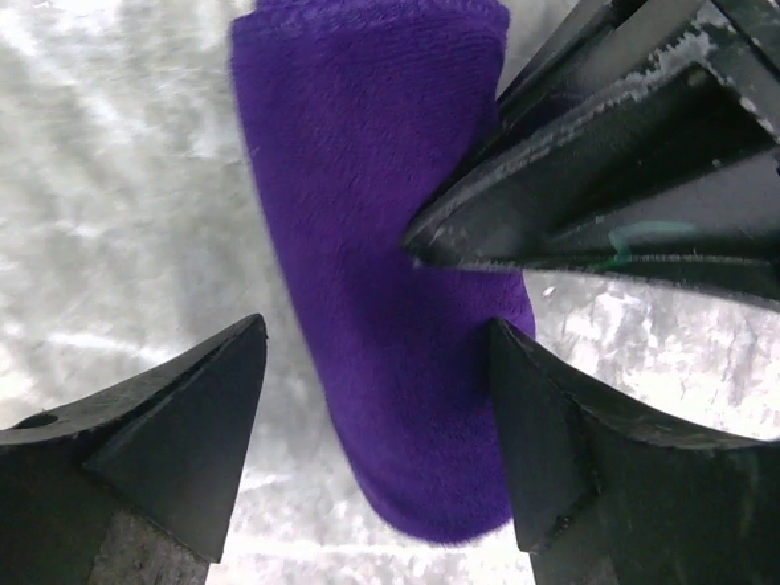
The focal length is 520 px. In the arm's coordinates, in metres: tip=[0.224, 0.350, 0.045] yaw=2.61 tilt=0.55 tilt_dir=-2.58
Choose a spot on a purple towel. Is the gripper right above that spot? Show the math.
Purple towel: at (364, 82)
Spot straight below the gripper: (373, 329)
Gap right in the picture ≈ -0.004 m
Gap up in the picture ≈ 0.067 m
Picture right, in the arm's axes = (cos(yaw), sin(yaw)) = (cos(2.61), sin(2.61)) = (-0.862, 0.507)
Picture up, in the arm's axes = (-sin(yaw), cos(yaw)) = (-0.507, -0.862)
Move = gap right · picture right + gap up · picture up = -0.004 · (-0.862, 0.507) + 0.067 · (-0.507, -0.862) = (-0.031, -0.060) m
New position = tip + move = (0.224, 0.350) + (-0.031, -0.060) = (0.193, 0.290) m
Distance to move = √((-0.031)² + (-0.060)²) = 0.068 m
Lined up (within 0.02 m)? 0.068 ≥ 0.02, so no
